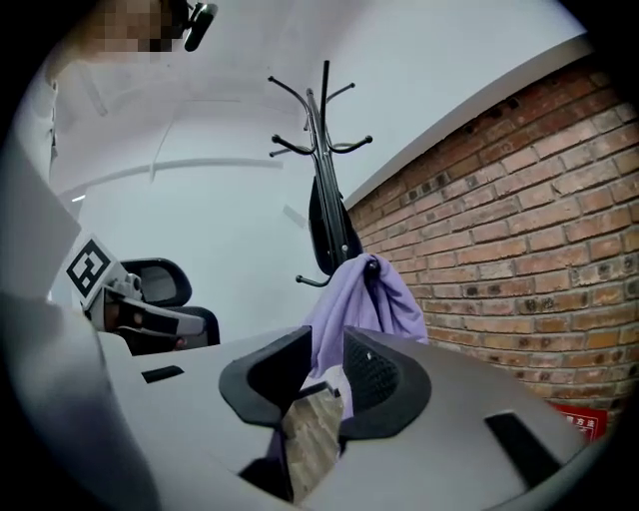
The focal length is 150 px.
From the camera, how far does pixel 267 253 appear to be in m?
1.130

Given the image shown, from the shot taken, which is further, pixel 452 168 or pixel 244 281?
pixel 244 281

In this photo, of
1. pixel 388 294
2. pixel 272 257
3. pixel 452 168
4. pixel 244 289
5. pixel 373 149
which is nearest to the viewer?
pixel 388 294

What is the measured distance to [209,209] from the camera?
3.280ft

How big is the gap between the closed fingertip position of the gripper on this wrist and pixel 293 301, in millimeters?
1101

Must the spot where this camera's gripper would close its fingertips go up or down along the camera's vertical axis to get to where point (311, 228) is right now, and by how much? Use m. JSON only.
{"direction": "up", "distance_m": 0.115}

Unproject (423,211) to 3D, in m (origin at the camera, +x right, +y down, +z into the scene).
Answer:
(0.394, -0.172, 0.528)

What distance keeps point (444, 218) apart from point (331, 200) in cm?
43.2

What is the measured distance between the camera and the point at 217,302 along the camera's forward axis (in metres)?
0.922

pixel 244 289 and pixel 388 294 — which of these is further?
pixel 244 289

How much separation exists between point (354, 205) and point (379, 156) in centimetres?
42.0

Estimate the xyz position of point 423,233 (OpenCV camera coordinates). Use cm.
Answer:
(39.4, -8.4, 53.8)

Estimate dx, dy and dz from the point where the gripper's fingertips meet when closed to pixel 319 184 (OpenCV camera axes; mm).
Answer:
(-6, -230, 255)

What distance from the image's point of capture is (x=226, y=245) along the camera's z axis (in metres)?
1.018

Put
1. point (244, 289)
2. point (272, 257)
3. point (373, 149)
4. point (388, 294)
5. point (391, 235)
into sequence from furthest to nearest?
point (272, 257) → point (244, 289) → point (391, 235) → point (373, 149) → point (388, 294)

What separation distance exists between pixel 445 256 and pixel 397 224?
0.264m

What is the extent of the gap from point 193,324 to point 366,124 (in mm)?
1025

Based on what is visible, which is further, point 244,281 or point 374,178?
point 244,281

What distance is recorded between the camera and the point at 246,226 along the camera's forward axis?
1.101 metres

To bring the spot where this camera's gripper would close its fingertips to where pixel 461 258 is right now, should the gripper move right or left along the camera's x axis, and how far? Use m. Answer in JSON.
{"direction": "right", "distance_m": 0.468}

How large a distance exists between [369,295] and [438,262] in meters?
0.459

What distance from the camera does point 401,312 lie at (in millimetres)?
194

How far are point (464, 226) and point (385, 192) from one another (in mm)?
409

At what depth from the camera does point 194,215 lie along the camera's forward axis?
3.098ft

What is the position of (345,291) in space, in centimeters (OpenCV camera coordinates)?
(2.8, 5.0, 19.6)

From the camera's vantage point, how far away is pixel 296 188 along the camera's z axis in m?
1.283

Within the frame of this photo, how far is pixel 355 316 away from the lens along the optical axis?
0.196 m
